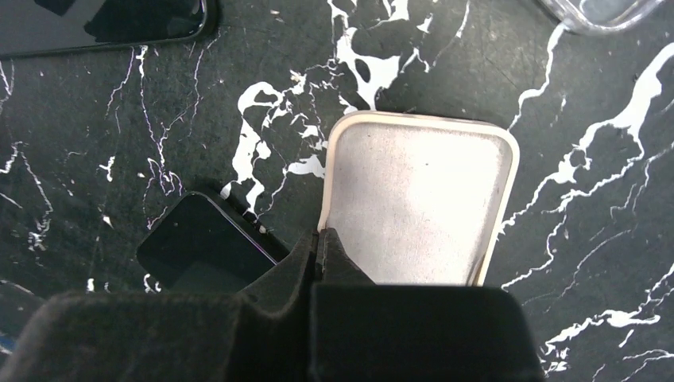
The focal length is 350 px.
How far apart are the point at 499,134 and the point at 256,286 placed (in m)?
0.11

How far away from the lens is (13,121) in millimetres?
187

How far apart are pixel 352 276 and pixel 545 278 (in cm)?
11.9

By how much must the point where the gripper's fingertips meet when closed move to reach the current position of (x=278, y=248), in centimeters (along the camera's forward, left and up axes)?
(3.5, 2.4, -1.1)

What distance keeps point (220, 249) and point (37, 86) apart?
12.6cm

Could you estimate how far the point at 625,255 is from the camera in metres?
0.15

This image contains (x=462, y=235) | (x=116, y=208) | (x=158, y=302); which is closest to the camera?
(x=158, y=302)

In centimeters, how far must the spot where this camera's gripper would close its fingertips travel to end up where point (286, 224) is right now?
3.4

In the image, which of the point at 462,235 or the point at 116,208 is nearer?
the point at 462,235

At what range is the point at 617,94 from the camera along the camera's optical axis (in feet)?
0.42

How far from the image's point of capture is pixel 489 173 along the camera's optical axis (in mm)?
142

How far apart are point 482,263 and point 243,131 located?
4.98 inches

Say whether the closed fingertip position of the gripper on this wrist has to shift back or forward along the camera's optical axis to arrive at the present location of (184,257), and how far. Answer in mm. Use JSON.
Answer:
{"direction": "forward", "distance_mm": 38}

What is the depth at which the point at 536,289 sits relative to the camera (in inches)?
6.47

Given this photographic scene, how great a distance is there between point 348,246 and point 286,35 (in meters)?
0.10

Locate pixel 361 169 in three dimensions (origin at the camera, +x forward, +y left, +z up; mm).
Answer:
(148, -10, 11)

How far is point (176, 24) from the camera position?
0.14 m

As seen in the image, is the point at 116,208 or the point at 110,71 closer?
the point at 110,71

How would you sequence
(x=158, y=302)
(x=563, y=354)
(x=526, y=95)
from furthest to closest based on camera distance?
1. (x=563, y=354)
2. (x=526, y=95)
3. (x=158, y=302)

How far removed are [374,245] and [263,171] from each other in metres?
0.07

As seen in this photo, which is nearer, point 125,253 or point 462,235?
point 462,235

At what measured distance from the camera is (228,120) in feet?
0.53

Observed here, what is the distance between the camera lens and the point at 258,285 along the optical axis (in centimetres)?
8.6

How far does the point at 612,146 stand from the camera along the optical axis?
13.5 cm

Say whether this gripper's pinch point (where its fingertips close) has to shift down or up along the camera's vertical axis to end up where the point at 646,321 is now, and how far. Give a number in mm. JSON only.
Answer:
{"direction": "down", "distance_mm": 42}

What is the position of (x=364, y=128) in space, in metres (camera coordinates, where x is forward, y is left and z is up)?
(0.145, -0.011, 0.028)

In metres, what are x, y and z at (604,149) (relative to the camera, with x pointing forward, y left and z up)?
(0.135, -0.106, 0.018)
